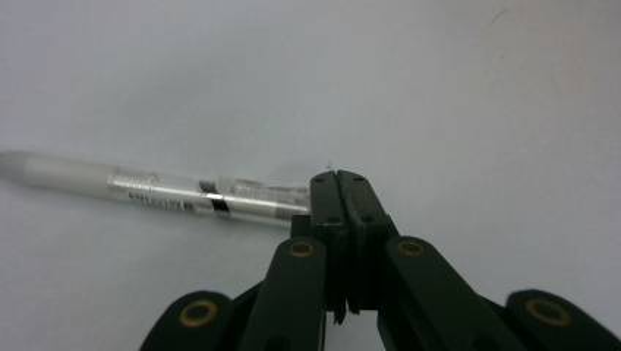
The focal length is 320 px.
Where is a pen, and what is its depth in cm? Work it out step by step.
Location: (240, 199)
Edges: (151, 205), (155, 173)
Apparent span = √((155 - 151)² + (205 - 173)²) = 32 px
Actual span ≈ 1.2 cm
Depth = focal length × actual span / apparent span = 320 × 1.2 / 32 = 12.0 cm
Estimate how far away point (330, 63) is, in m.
0.141
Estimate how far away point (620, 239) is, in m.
0.128
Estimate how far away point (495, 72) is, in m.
0.147
